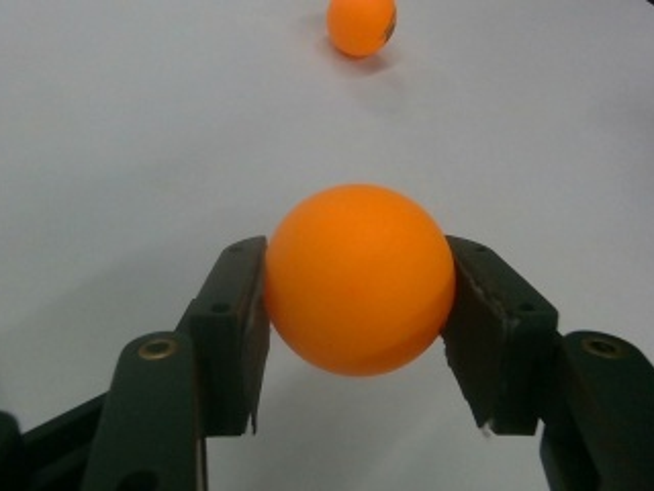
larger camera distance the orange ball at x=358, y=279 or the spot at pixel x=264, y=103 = The spot at pixel x=264, y=103.
